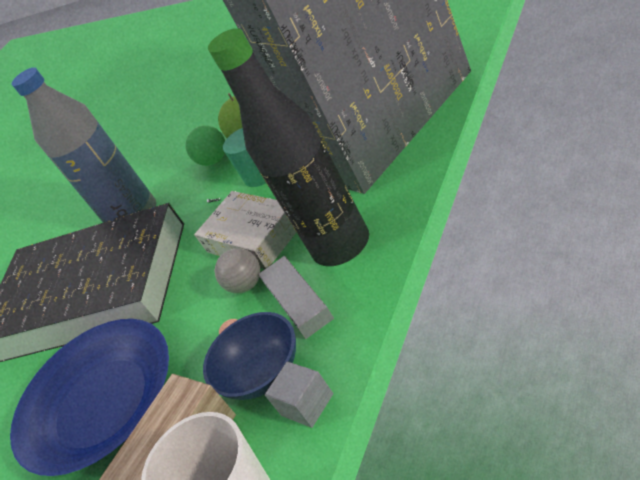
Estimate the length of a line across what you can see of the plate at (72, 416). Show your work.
True size ≈ 16.4 cm
Edge pixels: (31, 472), (145, 321)
Apparent size = √((145 − 31)² + (472 − 321)²) = 189 px
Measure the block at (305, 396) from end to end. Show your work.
True size ≈ 4.4 cm
Edge pixels: (276, 378), (323, 408)
Apparent size = √((323 − 276)² + (408 − 378)²) = 56 px
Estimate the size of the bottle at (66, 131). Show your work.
True size ≈ 18.9 cm
Edge pixels: (22, 72), (128, 214)
Apparent size = √((128 − 22)² + (214 − 72)²) = 177 px
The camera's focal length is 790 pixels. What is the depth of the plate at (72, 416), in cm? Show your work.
Depth = focal length × true size / apparent size = 790 × 16.4 / 189 = 68.6 cm
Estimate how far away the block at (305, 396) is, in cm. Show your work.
Depth = focal length × true size / apparent size = 790 × 4.4 / 56 = 62.1 cm
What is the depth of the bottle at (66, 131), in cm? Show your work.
Depth = focal length × true size / apparent size = 790 × 18.9 / 177 = 84.4 cm
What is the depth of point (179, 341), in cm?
74.4
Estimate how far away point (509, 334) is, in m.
1.374
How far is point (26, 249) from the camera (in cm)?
90.9
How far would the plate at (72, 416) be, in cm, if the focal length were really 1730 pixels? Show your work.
Depth = focal length × true size / apparent size = 1730 × 16.4 / 189 = 150.1 cm
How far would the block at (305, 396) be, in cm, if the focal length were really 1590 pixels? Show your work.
Depth = focal length × true size / apparent size = 1590 × 4.4 / 56 = 124.9 cm
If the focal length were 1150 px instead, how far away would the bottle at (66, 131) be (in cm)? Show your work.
Depth = focal length × true size / apparent size = 1150 × 18.9 / 177 = 122.8 cm
